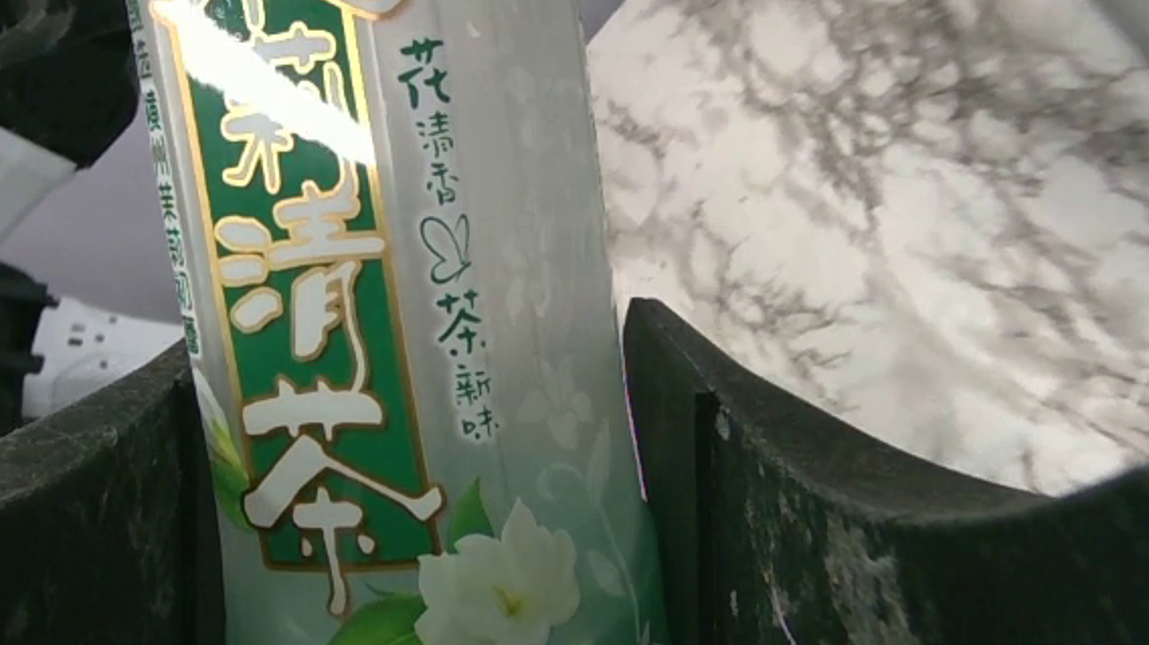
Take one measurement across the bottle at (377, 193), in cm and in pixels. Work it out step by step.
Physical size ~ 4.8 cm
Endpoints: (165, 219), (597, 167)
Size in the image = sqrt((597 - 165)**2 + (219 - 167)**2) = 435 px
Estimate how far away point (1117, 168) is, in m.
0.45
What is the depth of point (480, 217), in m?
0.09
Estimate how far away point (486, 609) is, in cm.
8.9
